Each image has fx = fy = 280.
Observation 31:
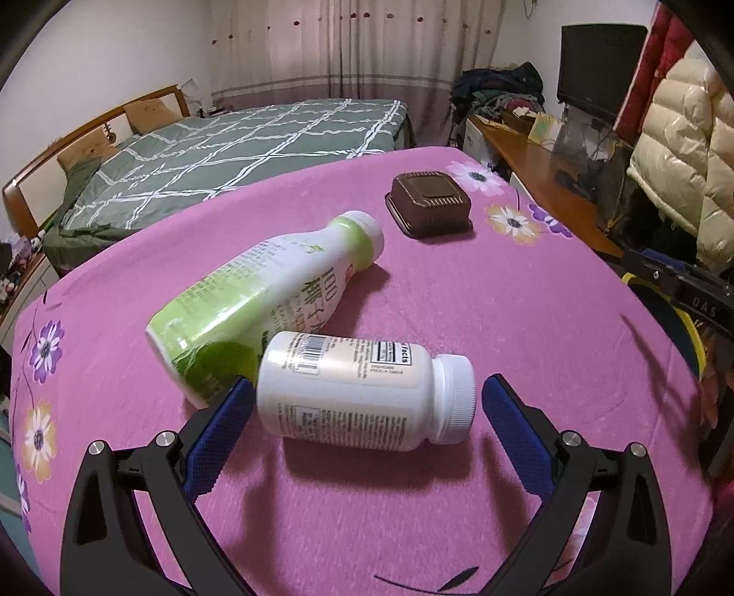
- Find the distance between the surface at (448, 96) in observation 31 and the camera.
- 2.051 m or so.
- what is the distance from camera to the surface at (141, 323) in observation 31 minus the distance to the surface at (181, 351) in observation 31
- The surface at (141, 323) in observation 31 sits 0.066 m further back.
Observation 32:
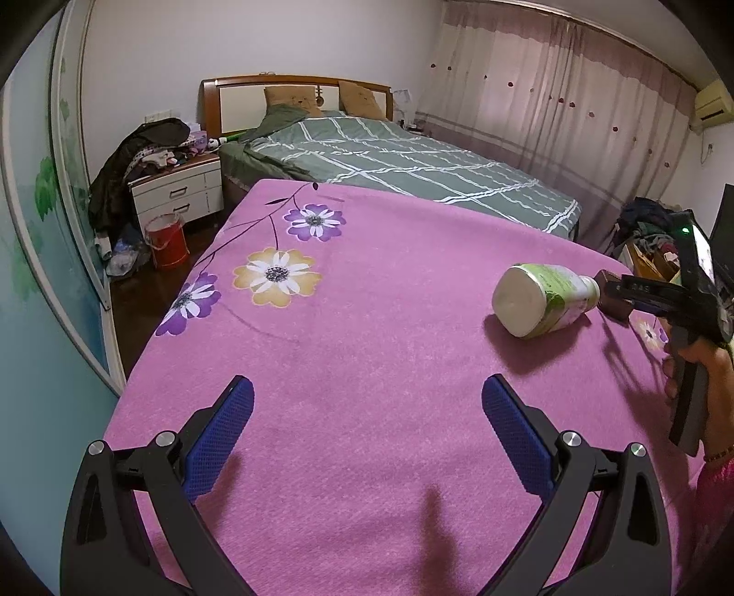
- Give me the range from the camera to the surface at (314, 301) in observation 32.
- 0.208 m, roughly.
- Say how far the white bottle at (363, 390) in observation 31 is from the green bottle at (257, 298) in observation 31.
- Close to 0.059 m.
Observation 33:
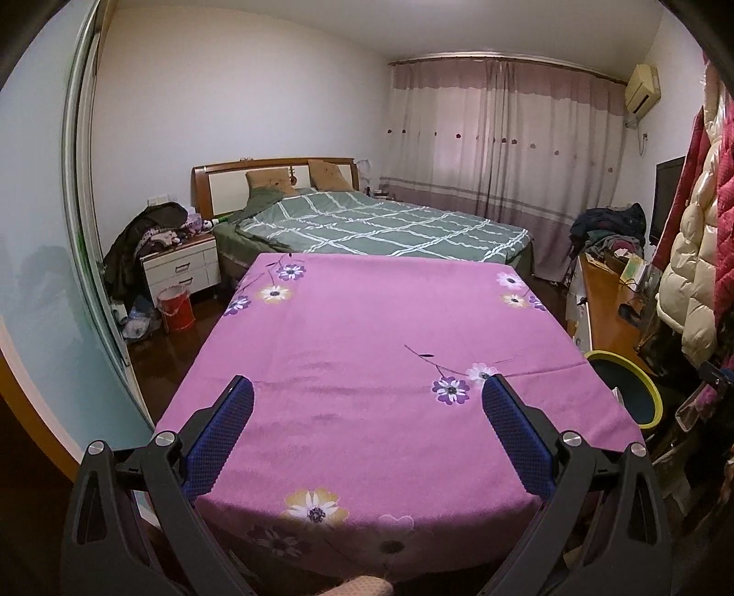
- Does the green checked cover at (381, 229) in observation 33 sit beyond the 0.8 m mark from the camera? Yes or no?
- yes
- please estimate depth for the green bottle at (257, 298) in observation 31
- 0.115 m.
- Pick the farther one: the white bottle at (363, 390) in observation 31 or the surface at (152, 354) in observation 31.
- It's the surface at (152, 354) in observation 31.
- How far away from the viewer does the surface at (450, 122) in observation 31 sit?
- It's 2.237 m away.
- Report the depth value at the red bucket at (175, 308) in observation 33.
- Approximately 1.516 m.
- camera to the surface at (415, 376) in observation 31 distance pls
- Roughly 0.098 m.
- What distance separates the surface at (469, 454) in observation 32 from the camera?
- Roughly 0.134 m.
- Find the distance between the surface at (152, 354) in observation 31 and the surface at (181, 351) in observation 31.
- 0.087 m or so.
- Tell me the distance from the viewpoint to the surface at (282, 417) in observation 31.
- It's about 0.095 m away.
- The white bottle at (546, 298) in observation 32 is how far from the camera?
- About 0.170 m from the camera.
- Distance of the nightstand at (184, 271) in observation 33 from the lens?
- It's roughly 1.672 m from the lens.
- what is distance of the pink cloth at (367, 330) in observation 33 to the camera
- It's roughly 0.427 m from the lens.
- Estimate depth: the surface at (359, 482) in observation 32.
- Approximately 0.118 m.
